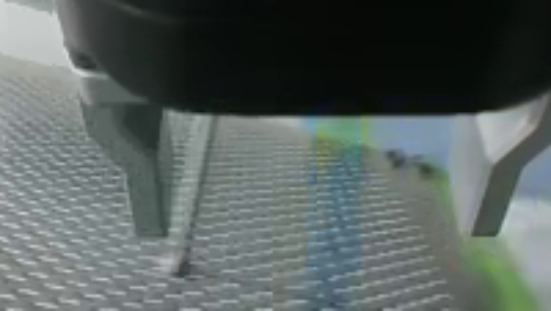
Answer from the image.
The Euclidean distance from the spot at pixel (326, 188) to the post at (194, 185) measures 0.242 m.
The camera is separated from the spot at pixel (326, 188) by 0.694 m.
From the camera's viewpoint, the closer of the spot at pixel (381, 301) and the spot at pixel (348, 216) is the spot at pixel (381, 301).
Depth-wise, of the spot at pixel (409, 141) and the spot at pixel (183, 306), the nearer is the spot at pixel (183, 306).
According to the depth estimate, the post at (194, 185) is 0.469 m from the camera.
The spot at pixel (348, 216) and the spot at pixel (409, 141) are 0.455 m apart.
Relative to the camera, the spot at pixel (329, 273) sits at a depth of 0.529 m.
